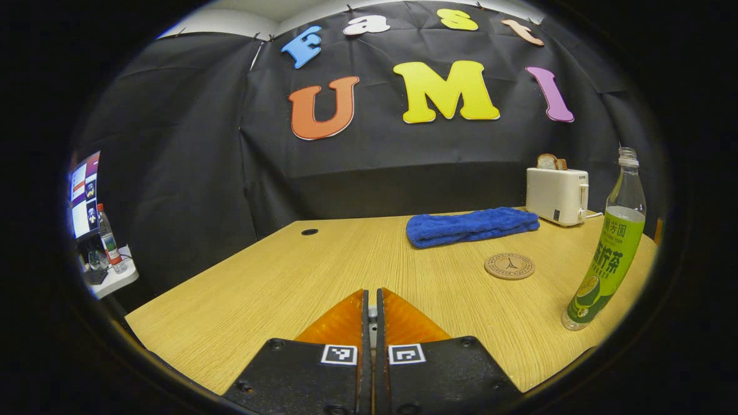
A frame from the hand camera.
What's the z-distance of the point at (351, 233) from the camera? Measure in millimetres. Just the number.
523

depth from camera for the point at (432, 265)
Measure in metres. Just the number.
0.301

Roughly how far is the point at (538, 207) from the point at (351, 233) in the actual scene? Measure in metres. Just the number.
0.541

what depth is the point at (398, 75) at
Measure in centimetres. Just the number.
54.4

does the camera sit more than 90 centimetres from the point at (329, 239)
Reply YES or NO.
NO

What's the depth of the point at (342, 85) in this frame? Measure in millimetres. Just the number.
606

